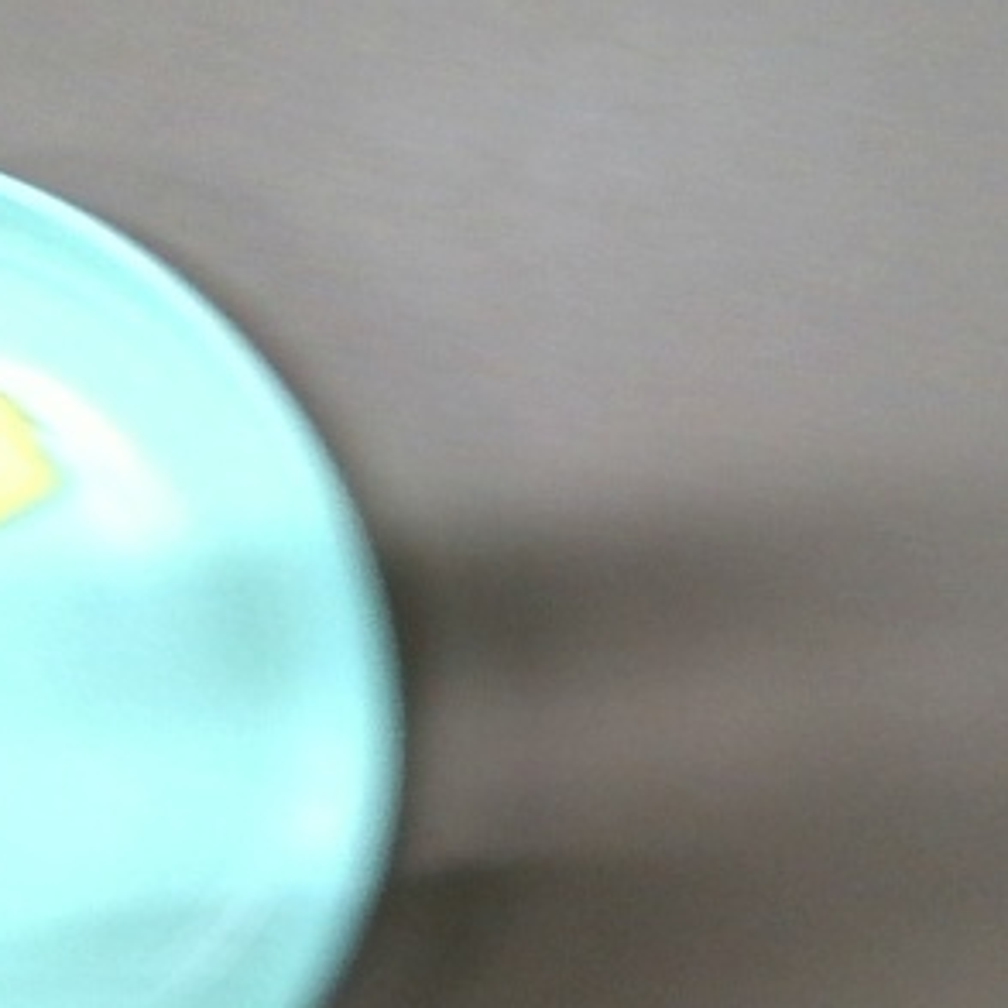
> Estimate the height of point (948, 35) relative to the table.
0.0 inches
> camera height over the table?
9.5 inches
